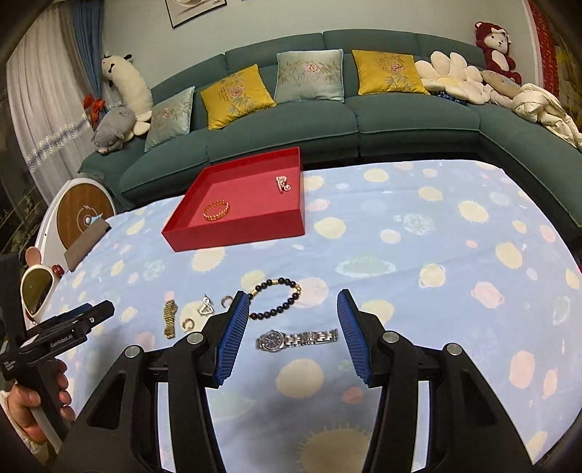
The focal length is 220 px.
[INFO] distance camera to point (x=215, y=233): 13.1 in.
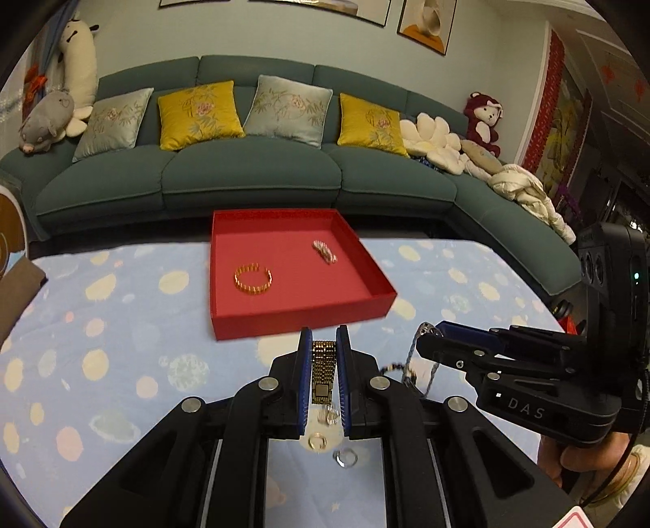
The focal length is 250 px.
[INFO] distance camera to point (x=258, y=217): 17.4 in.
